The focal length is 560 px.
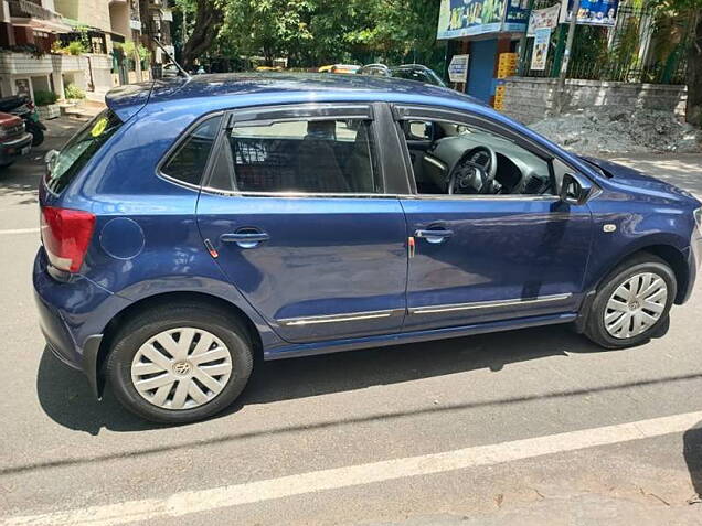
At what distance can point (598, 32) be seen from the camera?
40.0 feet

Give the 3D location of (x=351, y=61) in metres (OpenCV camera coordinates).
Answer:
(0.02, -8.66, 23.85)

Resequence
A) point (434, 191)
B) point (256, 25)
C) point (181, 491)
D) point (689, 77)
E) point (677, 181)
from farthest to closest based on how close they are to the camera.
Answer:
point (256, 25), point (689, 77), point (677, 181), point (434, 191), point (181, 491)

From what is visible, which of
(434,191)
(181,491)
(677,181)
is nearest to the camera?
(181,491)

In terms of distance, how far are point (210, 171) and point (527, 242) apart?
181cm

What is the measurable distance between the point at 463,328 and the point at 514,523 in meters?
1.23

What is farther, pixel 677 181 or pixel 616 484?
pixel 677 181

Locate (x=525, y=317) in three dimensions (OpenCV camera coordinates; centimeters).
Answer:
(109, 34, 347)

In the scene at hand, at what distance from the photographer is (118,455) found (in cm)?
270

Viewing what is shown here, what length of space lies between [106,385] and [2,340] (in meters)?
1.08

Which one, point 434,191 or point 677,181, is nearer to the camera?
point 434,191

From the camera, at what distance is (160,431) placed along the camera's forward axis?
289cm

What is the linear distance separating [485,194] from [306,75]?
53.0 inches

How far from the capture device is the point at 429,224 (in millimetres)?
2990

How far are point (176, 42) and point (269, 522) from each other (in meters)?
75.2

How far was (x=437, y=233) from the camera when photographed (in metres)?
3.00

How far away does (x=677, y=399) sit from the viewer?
10.6 feet

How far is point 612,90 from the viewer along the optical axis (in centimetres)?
1229

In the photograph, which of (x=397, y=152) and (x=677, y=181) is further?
(x=677, y=181)

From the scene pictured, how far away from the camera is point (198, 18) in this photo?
86.0 ft

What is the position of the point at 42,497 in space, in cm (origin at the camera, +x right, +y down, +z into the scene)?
(-134, 102, 242)

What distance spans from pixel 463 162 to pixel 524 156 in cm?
40

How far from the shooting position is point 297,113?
9.38 feet
